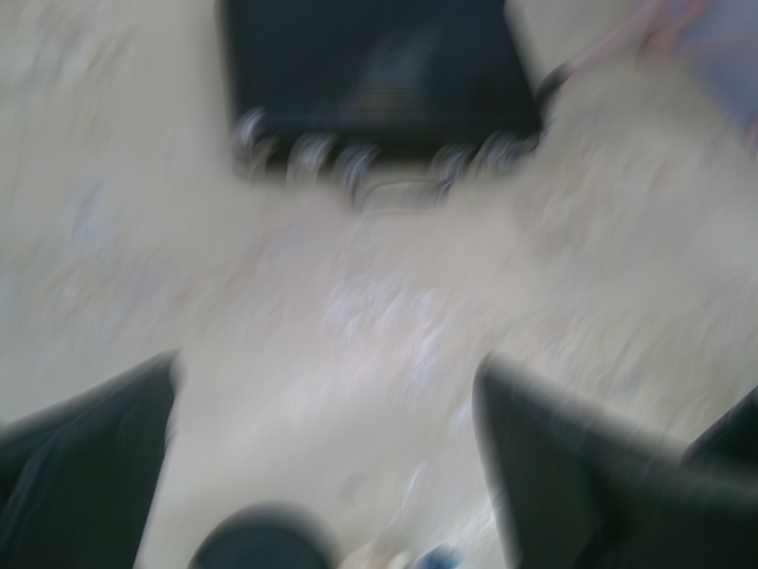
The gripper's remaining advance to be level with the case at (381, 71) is 37.1 cm.
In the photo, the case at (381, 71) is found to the right of the gripper.
